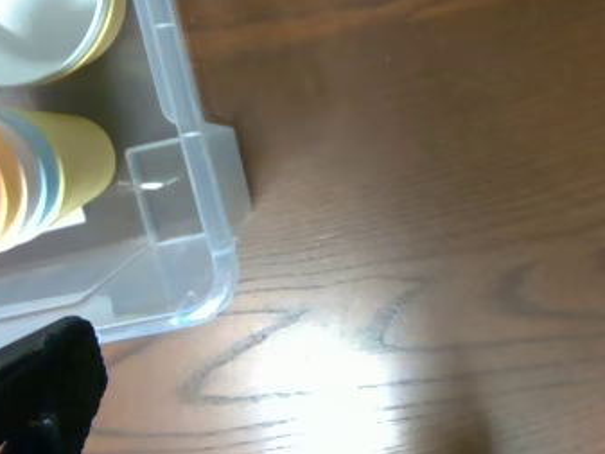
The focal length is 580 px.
Could you work out how far sideways the hand must move to line up with the yellow cup at (79, 140)? Give it in metres.
Answer:
left 0.176
